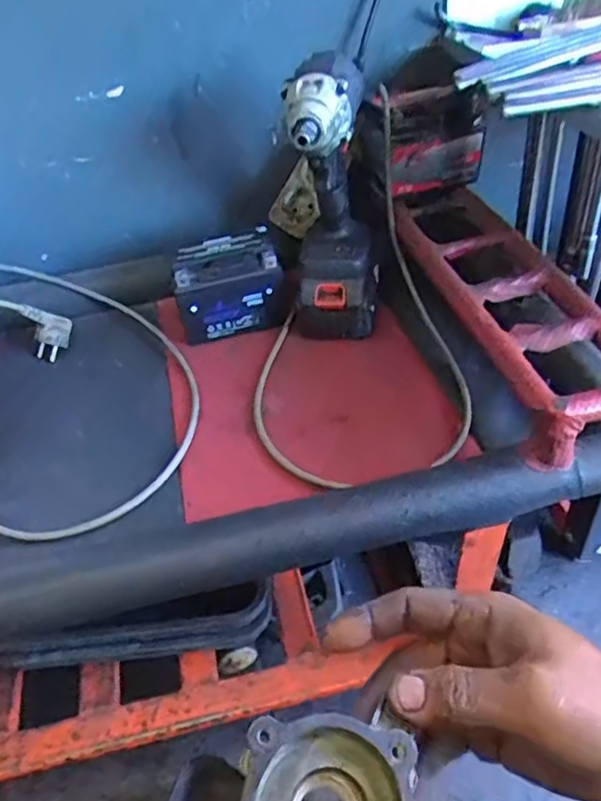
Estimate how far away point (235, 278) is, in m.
0.634
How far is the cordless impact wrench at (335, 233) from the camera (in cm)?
59.4
